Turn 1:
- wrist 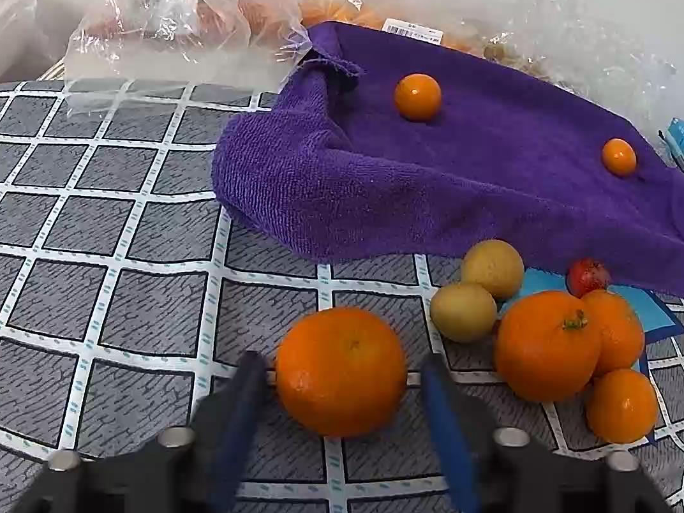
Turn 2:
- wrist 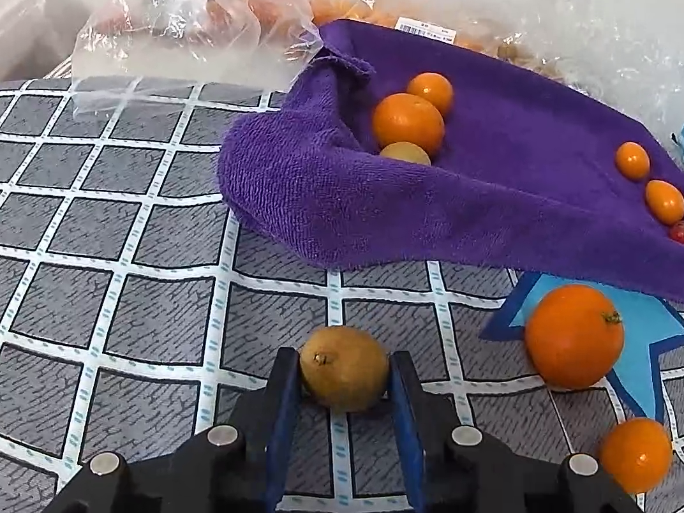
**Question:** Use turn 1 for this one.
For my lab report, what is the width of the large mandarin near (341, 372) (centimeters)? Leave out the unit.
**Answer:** 3.7

